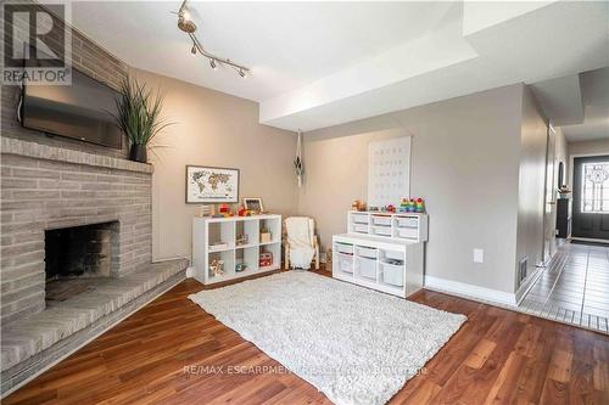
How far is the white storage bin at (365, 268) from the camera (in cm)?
321.4
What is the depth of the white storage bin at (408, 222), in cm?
319.0
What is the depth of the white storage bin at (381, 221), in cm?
342.8
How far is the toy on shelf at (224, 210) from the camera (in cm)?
355.9
